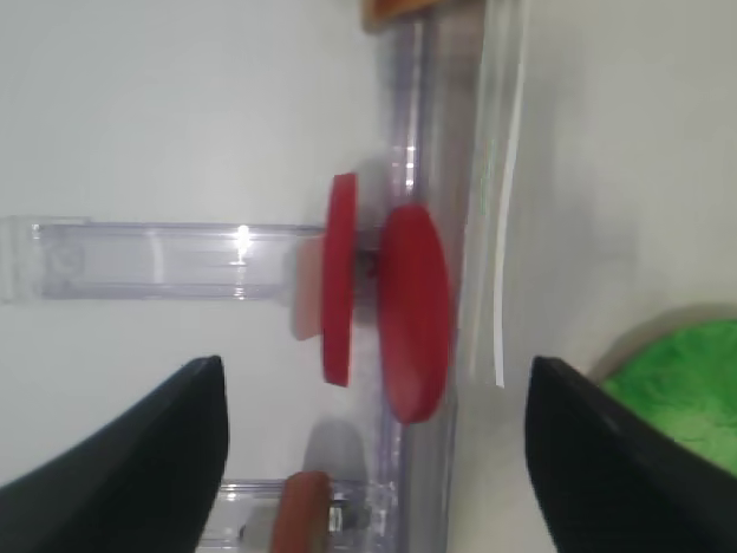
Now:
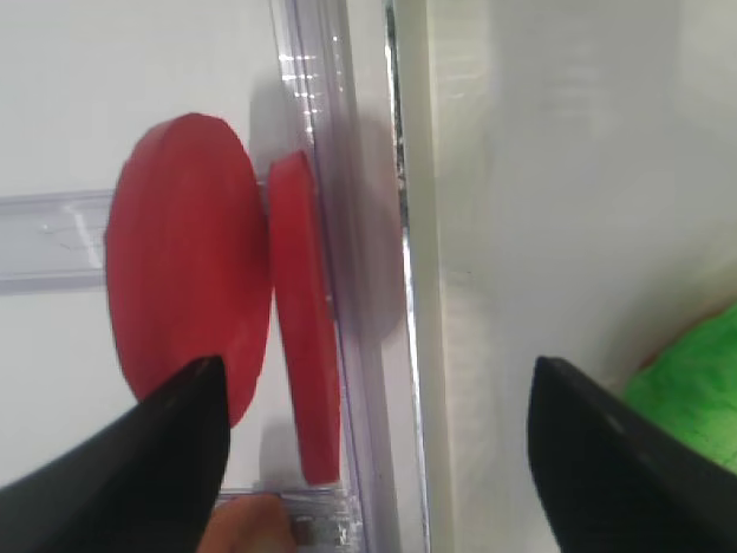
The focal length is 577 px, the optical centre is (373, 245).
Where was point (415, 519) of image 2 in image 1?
[429, 507]
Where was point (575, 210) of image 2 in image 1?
[567, 264]
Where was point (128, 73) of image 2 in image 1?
[264, 142]
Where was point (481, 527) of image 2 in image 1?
[481, 515]
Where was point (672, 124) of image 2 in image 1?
[631, 211]
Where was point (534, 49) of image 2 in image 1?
[546, 154]
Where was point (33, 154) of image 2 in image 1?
[176, 192]
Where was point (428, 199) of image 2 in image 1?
[467, 248]
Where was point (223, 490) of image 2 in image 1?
[272, 482]
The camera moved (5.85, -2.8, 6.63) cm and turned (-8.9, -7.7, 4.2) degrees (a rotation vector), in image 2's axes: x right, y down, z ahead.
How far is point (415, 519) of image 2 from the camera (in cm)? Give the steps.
Same point in image 1: (429, 507)
Lens distortion: small
Corrected for the turn = (429, 507) rotated by (8.9, 7.7, -4.2) degrees = (519, 403)
Parallax in y = 403 - 519 = -116 px
Pixels from centre = 403 - 245 = 158 px
Depth = (focal length * move down - pixels from centre * move ahead) / parallax = (577 * (-2.8) - 158 * 6.63) / (-116) = (-1615.6 - 1047.54) / (-116) = -2663.14 / (-116) = 23.0 cm
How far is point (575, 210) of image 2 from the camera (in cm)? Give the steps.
Same point in image 1: (567, 264)
Lens distortion: small
Corrected for the turn = (567, 264) rotated by (8.9, 7.7, -4.2) degrees = (658, 154)
Parallax in x = 658 - 575 = 83 px
Pixels from centre = 658 - 373 = 285 px
Depth = (focal length * move right - pixels from centre * move ahead) / parallax = (577 * 5.85 - 285 * 6.63) / 83 = (3375.45 - 1889.55) / 83 = 1485.9 / 83 = 17.9 cm
